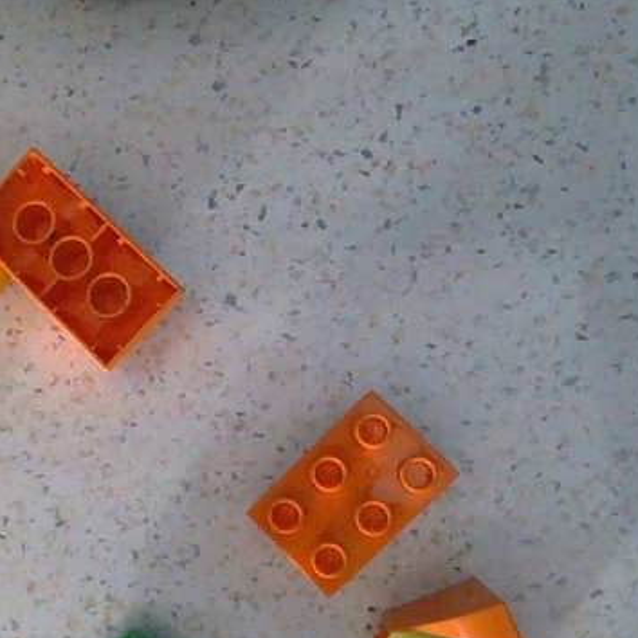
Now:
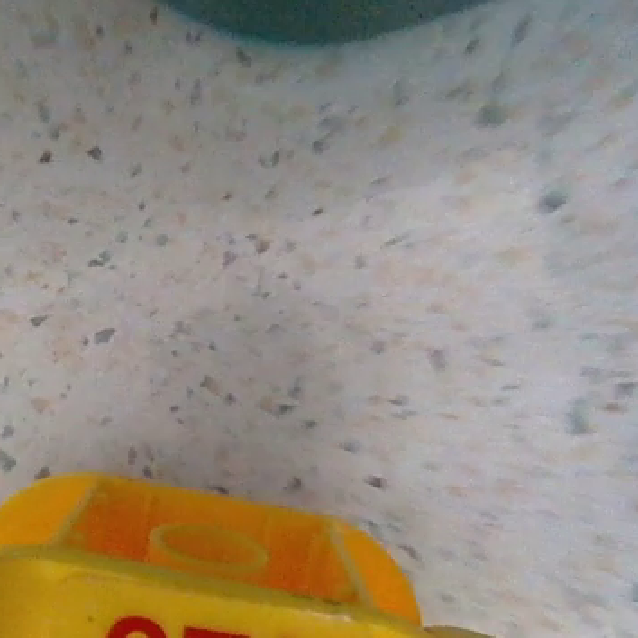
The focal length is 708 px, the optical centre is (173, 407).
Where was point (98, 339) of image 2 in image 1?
out of view
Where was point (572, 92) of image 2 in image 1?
[237, 31]
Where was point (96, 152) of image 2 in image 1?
[1, 36]
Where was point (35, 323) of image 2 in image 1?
out of view
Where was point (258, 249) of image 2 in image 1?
[68, 93]
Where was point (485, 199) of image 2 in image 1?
[184, 80]
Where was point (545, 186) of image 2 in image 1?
[215, 77]
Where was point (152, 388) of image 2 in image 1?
[3, 158]
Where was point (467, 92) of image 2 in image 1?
[185, 26]
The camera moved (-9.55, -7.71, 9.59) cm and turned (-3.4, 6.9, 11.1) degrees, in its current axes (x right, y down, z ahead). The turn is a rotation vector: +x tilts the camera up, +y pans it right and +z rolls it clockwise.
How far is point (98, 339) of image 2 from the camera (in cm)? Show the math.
Match in image 1: out of view, so can't triangulate
Depth: about 12.2 cm
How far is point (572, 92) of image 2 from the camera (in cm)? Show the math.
Match in image 1: (237, 31)
Lens distortion: small
With the camera's turn undone = (237, 31) rotated by (3.4, -6.9, -11.1) degrees = (72, -23)
Disparity in x = 72 - 572 = -500 px
Pixels from centre = 72 - 173 = -101 px
Depth = (focal length * move right - pixels from centre * move ahead) / disparity = (708 * (-9.55) - (-101) * 9.59) / (-500) = (-6761.4 - (-968.59)) / (-500) = -5792.81 / (-500) = 11.6 cm
